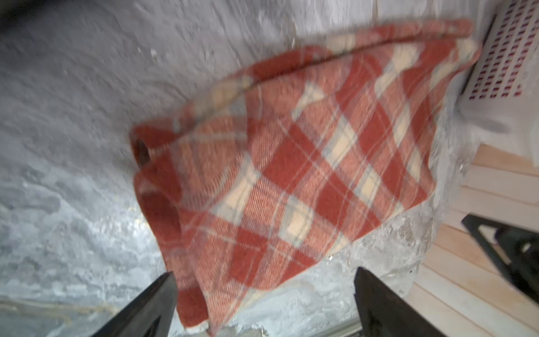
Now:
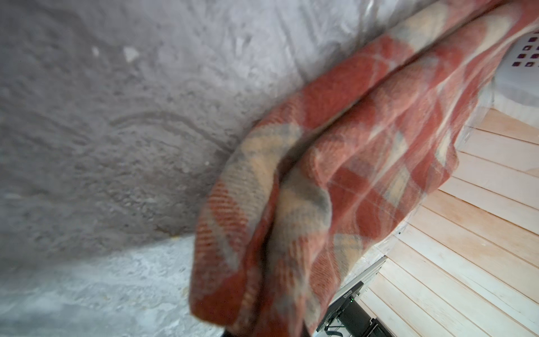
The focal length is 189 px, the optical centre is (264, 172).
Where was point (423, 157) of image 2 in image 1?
[388, 163]
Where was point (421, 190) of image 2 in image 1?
[395, 198]
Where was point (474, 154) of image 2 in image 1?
[478, 188]
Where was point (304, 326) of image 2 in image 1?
moved
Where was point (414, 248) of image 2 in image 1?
[434, 295]
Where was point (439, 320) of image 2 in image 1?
out of view
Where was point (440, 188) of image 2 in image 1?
[448, 223]
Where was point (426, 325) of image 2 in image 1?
out of view
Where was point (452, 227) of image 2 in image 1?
[472, 267]
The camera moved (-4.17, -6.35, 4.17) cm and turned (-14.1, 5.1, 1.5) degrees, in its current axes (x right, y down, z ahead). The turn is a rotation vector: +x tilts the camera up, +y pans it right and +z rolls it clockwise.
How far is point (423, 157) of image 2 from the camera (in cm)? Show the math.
Match in image 1: (388, 163)
Lens distortion: small
Corrected for the turn = (388, 163) rotated by (14.1, -5.1, -1.5) degrees = (369, 114)
Parallax in x = 369 − 423 = -54 px
Pixels from centre = 369 − 264 = 105 px
Depth = (focal length × move right − pixels from centre × move ahead) ÷ parallax = (189 × (-4.17) − 105 × 4.17) ÷ (-54) = (-788.13 − 437.85) ÷ (-54) = -1225.98 ÷ (-54) = 22.7 cm
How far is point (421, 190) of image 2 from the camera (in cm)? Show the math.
Match in image 1: (395, 198)
Lens distortion: small
Corrected for the turn = (395, 198) rotated by (14.1, -5.1, -1.5) degrees = (371, 148)
Parallax in x = 371 − 421 = -50 px
Pixels from centre = 371 − 264 = 107 px
Depth = (focal length × move right − pixels from centre × move ahead) ÷ parallax = (189 × (-4.17) − 107 × 4.17) ÷ (-50) = (-788.13 − 446.19) ÷ (-50) = -1234.32 ÷ (-50) = 24.7 cm
